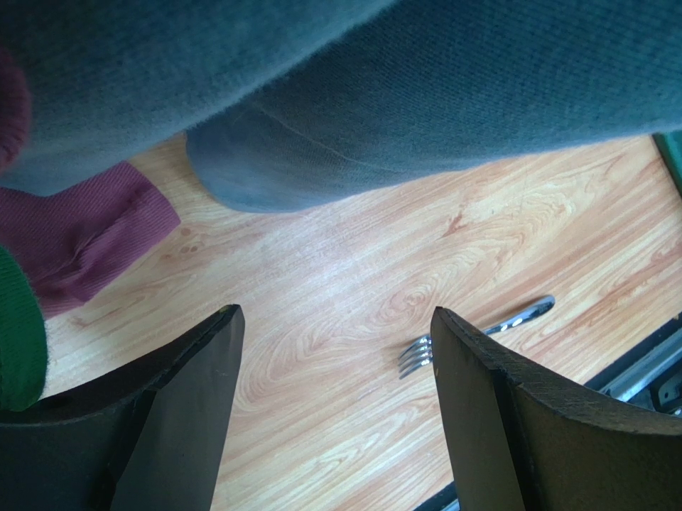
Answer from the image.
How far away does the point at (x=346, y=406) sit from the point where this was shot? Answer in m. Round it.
0.34
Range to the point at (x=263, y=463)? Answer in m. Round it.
0.32
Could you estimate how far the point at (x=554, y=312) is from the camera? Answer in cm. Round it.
41
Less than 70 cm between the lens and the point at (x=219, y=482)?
yes
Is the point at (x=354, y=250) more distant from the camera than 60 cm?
no
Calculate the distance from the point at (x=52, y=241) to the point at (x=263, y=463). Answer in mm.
196
